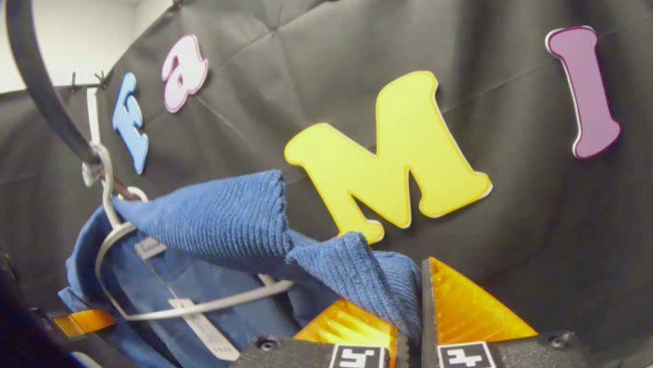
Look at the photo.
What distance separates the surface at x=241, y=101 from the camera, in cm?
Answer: 68 centimetres
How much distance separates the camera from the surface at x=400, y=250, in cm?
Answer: 58 centimetres
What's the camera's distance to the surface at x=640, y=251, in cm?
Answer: 40 centimetres
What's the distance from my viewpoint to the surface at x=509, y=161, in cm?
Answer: 47 centimetres
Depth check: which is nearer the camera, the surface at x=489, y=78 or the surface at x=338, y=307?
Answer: the surface at x=338, y=307
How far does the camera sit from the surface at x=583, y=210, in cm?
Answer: 44 centimetres
